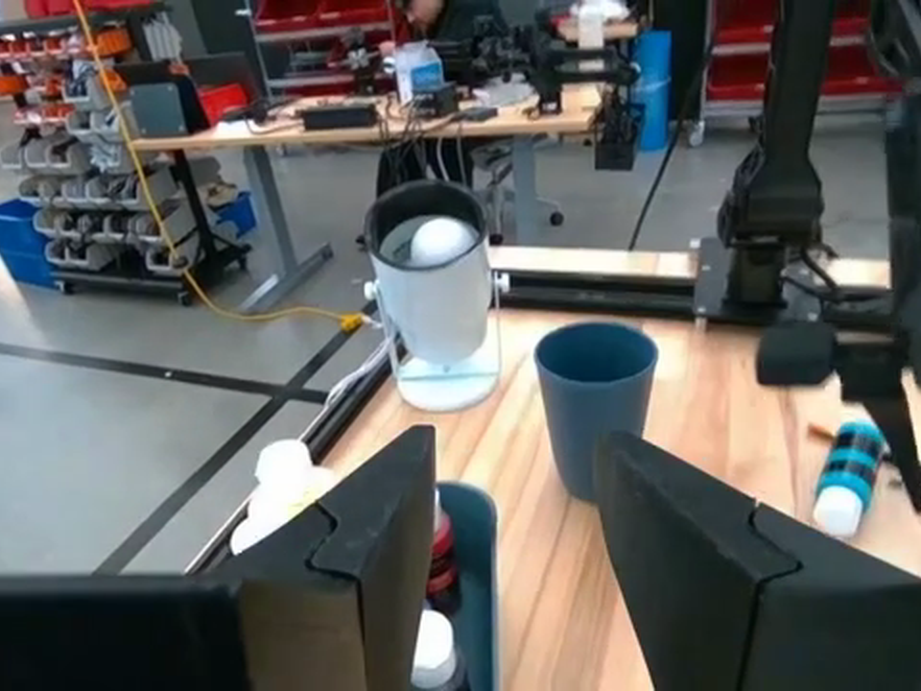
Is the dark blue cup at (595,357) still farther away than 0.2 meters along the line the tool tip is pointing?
Yes.
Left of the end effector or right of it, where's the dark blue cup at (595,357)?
Right.
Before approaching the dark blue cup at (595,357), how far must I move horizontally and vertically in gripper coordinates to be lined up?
Right: 0.092 meters and down: 0.113 meters.
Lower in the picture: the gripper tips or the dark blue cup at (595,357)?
The gripper tips.
